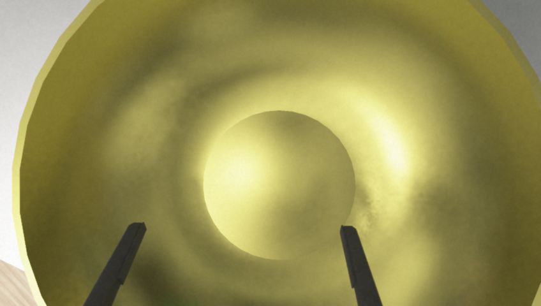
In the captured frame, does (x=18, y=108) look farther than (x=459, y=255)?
Yes

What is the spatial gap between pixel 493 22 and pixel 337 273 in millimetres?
128

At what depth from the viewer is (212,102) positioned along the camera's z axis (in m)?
0.150

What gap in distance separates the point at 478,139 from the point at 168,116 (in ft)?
0.454

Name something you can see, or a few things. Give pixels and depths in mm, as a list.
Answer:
- bowl (283,154): 154 mm

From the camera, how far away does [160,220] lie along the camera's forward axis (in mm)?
153

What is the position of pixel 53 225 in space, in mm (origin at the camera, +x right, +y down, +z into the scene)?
(-89, 30, 121)

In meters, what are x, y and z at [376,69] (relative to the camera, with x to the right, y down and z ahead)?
(0.048, -0.038, 0.133)

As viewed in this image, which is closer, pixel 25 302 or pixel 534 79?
pixel 534 79

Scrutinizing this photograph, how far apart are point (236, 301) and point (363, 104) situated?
0.121 m

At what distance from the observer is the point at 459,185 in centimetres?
12.9

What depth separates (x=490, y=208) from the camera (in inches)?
4.73

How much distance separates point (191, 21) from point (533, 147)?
0.452 feet

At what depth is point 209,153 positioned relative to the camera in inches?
6.12

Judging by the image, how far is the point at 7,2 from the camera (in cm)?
15.7

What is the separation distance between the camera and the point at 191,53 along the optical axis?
13.4cm

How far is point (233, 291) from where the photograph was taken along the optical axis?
0.514 ft

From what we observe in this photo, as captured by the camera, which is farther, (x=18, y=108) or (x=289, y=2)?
(x=18, y=108)
